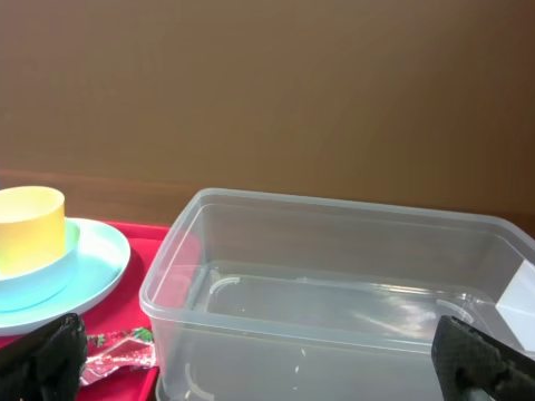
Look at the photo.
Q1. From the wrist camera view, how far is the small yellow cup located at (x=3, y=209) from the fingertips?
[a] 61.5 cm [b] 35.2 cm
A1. [b]

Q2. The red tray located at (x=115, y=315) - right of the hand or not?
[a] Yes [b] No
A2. [b]

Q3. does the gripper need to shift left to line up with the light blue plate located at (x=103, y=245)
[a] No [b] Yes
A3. [b]

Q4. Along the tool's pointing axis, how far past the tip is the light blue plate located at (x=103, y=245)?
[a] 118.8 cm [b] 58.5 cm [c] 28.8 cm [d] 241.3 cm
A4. [c]

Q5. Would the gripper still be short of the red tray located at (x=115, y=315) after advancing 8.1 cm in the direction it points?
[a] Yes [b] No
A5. [a]

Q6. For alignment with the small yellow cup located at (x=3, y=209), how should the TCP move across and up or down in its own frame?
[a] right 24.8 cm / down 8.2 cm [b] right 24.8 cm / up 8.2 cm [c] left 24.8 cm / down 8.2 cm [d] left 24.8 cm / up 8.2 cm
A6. [c]

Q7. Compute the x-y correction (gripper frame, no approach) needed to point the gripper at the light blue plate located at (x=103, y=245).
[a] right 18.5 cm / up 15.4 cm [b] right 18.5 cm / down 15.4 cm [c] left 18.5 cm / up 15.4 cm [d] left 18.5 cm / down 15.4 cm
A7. [d]

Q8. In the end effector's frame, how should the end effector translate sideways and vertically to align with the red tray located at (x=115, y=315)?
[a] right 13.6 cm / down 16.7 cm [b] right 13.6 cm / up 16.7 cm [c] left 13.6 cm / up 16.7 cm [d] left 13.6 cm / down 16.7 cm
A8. [d]

